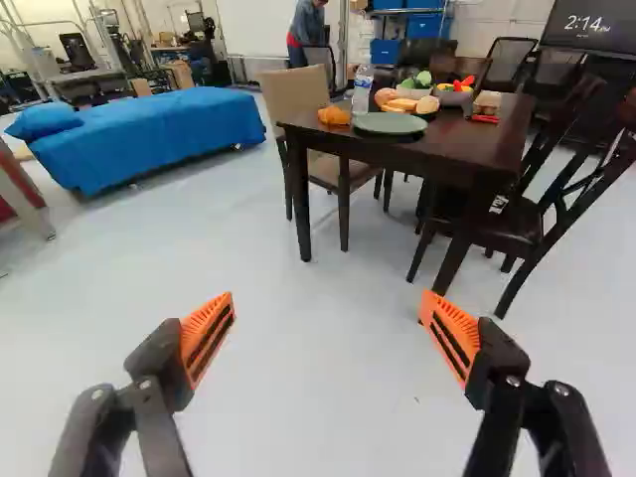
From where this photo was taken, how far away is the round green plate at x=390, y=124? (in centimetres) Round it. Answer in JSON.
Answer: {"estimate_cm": 83}
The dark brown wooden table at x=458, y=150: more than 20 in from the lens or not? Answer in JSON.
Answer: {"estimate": true}
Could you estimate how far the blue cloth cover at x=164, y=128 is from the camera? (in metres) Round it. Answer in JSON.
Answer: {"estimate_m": 1.92}
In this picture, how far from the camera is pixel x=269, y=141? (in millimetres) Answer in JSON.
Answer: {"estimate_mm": 2903}
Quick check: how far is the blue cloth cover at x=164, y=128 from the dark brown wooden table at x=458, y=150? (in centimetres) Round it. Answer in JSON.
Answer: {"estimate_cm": 220}
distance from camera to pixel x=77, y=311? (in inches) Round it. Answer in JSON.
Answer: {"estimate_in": 45}
